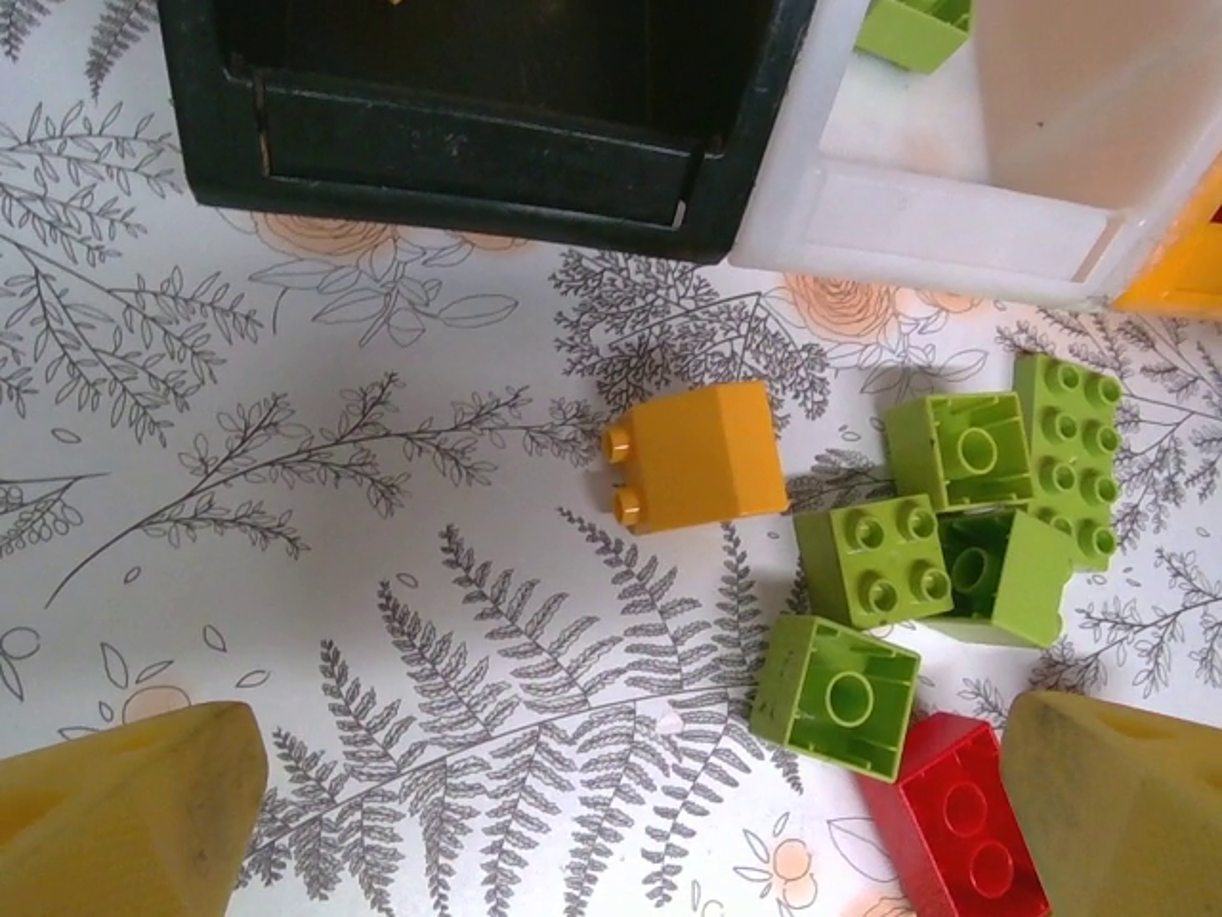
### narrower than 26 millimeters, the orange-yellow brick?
No

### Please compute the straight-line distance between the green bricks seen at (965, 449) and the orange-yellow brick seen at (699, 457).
Approx. 86 millimeters

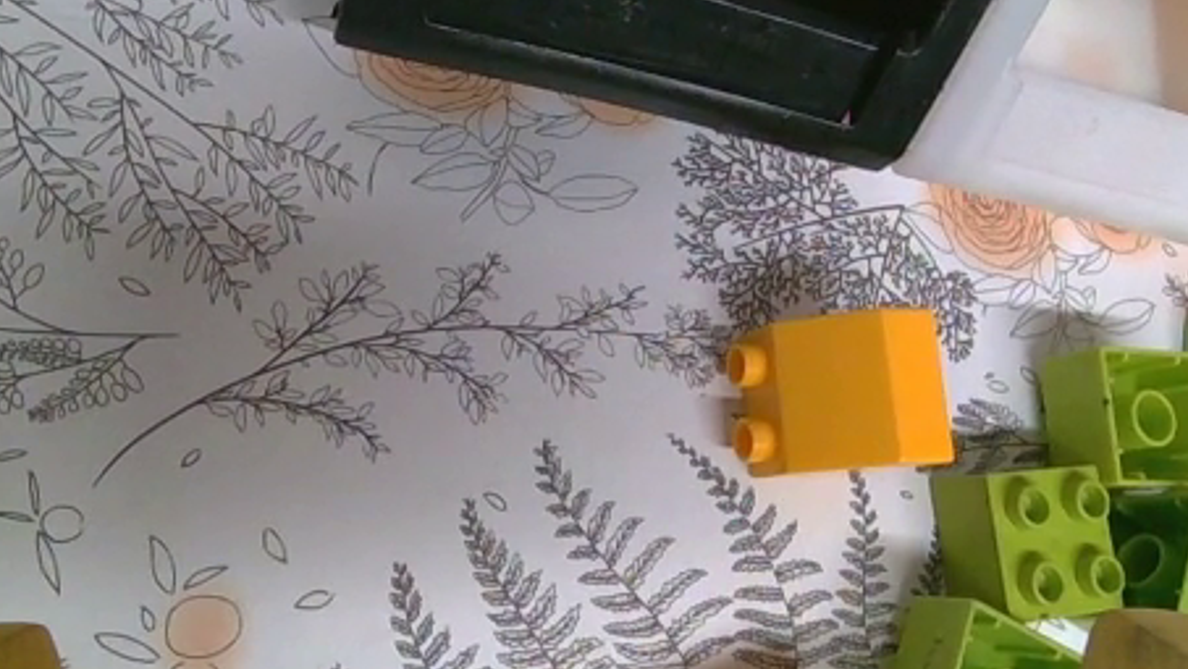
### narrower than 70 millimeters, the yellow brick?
Yes

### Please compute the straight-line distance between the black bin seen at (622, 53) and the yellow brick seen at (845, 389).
Approx. 80 millimeters

